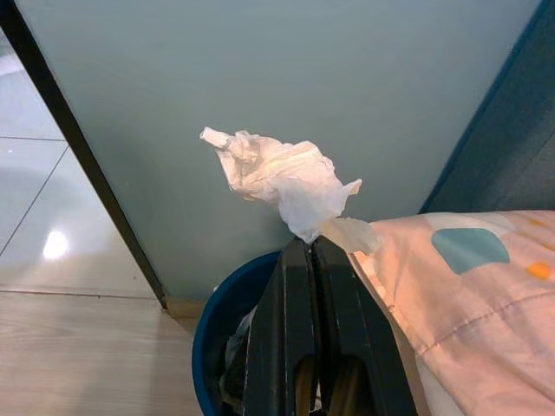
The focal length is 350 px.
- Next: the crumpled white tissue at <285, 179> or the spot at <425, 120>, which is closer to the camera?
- The crumpled white tissue at <285, 179>
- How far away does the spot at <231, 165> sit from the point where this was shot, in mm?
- 123 millimeters
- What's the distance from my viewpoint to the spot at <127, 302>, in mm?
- 824 millimeters
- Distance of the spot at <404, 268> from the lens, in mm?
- 263 millimeters
